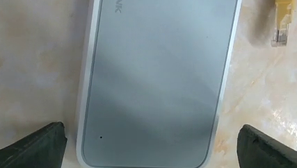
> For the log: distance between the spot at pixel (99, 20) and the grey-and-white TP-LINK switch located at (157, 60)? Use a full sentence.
The spot at pixel (99, 20) and the grey-and-white TP-LINK switch located at (157, 60) are 1.2 inches apart.
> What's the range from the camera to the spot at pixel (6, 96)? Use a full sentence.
Along the camera's viewing axis, the spot at pixel (6, 96) is 5.6 inches out.
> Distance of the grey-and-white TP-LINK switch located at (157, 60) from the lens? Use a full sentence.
The grey-and-white TP-LINK switch located at (157, 60) lies at roughly 5.4 inches from the camera.
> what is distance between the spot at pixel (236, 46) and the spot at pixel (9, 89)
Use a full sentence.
Going straight from the spot at pixel (236, 46) to the spot at pixel (9, 89) covers 4.9 inches.
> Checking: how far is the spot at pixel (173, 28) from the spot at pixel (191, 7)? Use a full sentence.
Measured in 3D, the distance from the spot at pixel (173, 28) to the spot at pixel (191, 7) is 0.5 inches.
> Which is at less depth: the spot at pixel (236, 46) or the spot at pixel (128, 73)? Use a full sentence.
Between the spot at pixel (236, 46) and the spot at pixel (128, 73), the one that comes first in depth is the spot at pixel (128, 73).
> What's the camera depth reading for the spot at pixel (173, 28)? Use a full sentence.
Along the camera's viewing axis, the spot at pixel (173, 28) is 5.4 inches out.
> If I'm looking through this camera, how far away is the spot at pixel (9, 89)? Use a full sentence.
From where the picture was taken, the spot at pixel (9, 89) is about 5.6 inches away.
